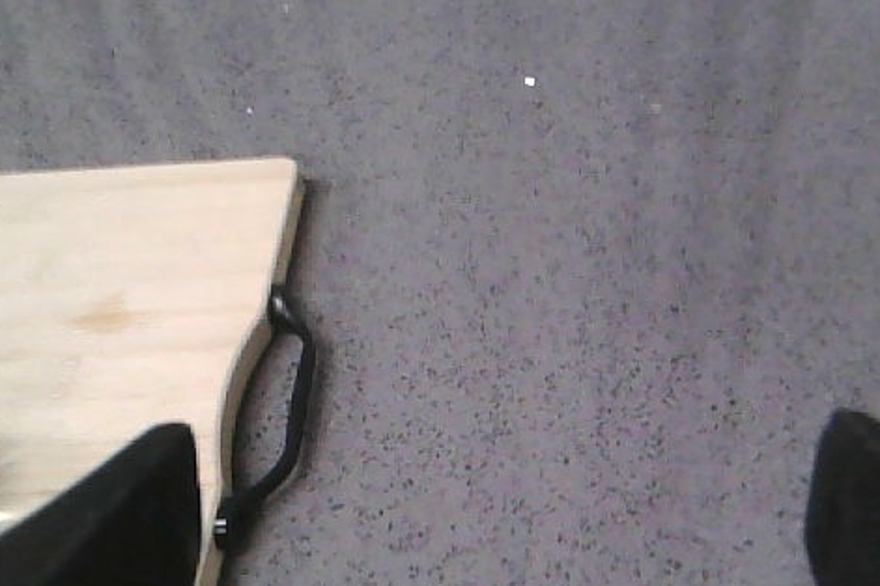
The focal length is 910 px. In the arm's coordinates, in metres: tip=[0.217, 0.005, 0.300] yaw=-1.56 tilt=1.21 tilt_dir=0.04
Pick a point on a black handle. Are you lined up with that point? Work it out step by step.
Black handle: at (238, 510)
Spot straight below the gripper: below the image
Gap right in the image ≈ -0.108 m
Gap up in the image ≈ 0.106 m
Image right, in the arm's axes = (cos(yaw), sin(yaw)) = (cos(-1.56), sin(-1.56)) = (0.011, -1.000)
Image up, in the arm's axes = (-sin(yaw), cos(yaw)) = (1.000, 0.011)
Move = gap right × image right + gap up × image up = -0.108 × (0.011, -1.000) + 0.106 × (1.000, 0.011) = (0.105, 0.109) m
New position = tip + move = (0.217, 0.005) + (0.105, 0.109) = (0.322, 0.114) m
Length of the move = √(0.105² + 0.109²) = 0.151 m
Lined up (within 0.02 m)? 0.151 ≥ 0.02, so no
